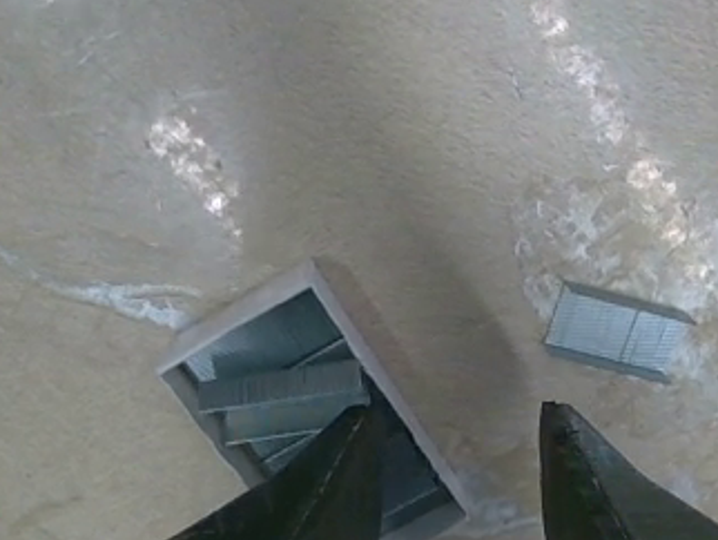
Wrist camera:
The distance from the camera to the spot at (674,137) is 15cm.
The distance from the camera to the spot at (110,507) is 17cm.
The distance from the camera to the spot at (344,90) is 15cm.
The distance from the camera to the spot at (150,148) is 15cm.
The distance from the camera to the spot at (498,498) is 17cm.
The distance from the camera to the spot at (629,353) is 16cm.
